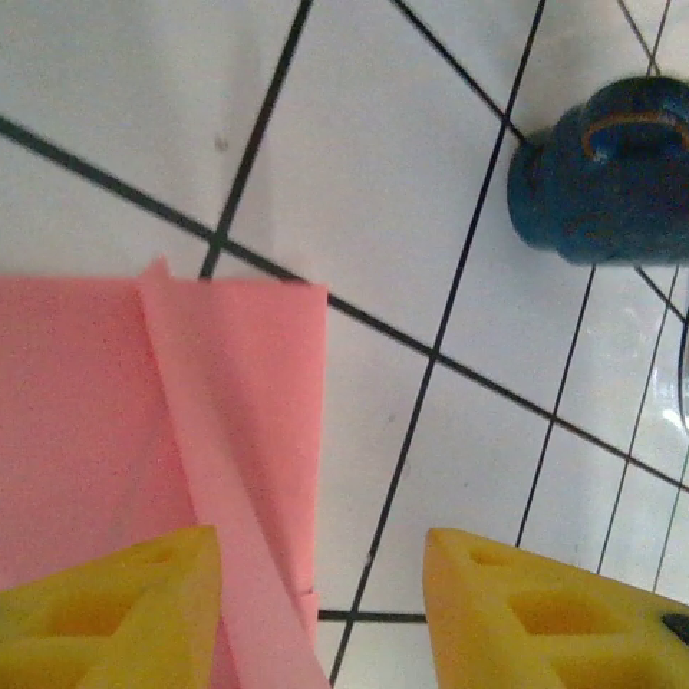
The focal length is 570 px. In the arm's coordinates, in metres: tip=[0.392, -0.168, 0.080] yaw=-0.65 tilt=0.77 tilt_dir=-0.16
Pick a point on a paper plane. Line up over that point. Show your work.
Paper plane: pixel (142, 431)
Spot straight below the gripper: (143, 454)
Offset right in the picture ≈ 0.000 m
Offset up in the picture ≈ 0.006 m
Picture right, in the arm's axes = (cos(yaw), sin(yaw)) = (cos(-0.65), sin(-0.65)) = (0.796, -0.605)
Picture up, in the arm's axes = (-sin(yaw), cos(yaw)) = (0.605, 0.796)
Move = offset right × picture right + offset up × picture up = 0.000 × (0.796, -0.605) + 0.006 × (0.605, 0.796) = (0.004, 0.005) m
Target = tip + move = (0.392, -0.168) + (0.004, 0.005) = (0.396, -0.163) m
Length of the move = √(0.004² + 0.005²) = 0.006 m
Lined up before the move (within 0.02 m)? 0.006 < 0.02, so yes
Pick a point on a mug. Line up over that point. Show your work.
Mug: pixel (638, 172)
Spot straight below the gripper: (143, 454)
Offset right in the picture ≈ 0.147 m
Offset up in the picture ≈ 0.079 m
Picture right, in the arm's axes = (cos(yaw), sin(yaw)) = (cos(-0.65), sin(-0.65)) = (0.796, -0.605)
Picture up, in the arm's axes = (-sin(yaw), cos(yaw)) = (0.605, 0.796)
Move = offset right × picture right + offset up × picture up = 0.147 × (0.796, -0.605) + 0.079 × (0.605, 0.796) = (0.165, -0.026) m
Target = tip + move = (0.392, -0.168) + (0.165, -0.026) = (0.557, -0.194) m
Length of the move = √(0.165² + (-0.026)²) = 0.167 m
Lined up before the move (within 0.02 m)? 0.167 ≥ 0.02, so no
